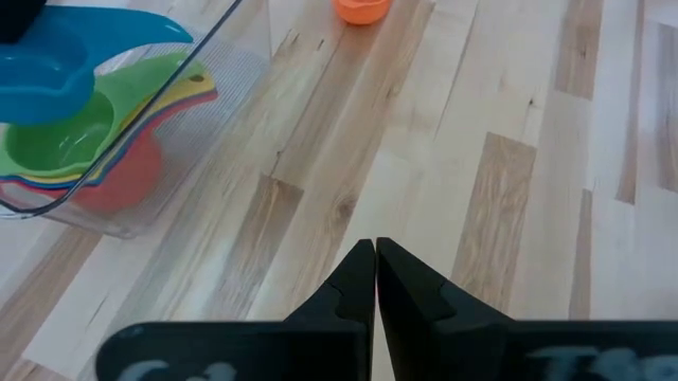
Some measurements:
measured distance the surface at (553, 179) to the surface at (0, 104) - 38.3 centimeters.
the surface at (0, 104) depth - 17.7 centimeters.
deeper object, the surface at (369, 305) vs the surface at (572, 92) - The surface at (572, 92).
